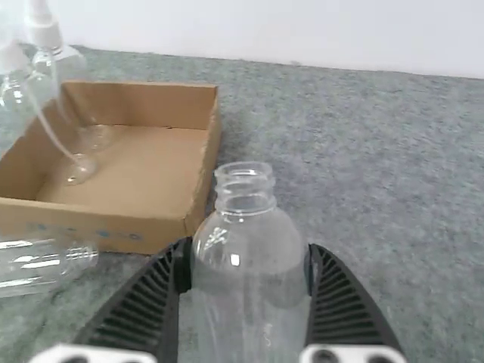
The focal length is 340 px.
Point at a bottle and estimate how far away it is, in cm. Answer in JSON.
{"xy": [251, 299], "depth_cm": 11.8}
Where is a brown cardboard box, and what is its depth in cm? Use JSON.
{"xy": [144, 200], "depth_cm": 30.1}
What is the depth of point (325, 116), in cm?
36.5
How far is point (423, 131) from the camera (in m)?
0.34
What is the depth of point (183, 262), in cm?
11.7
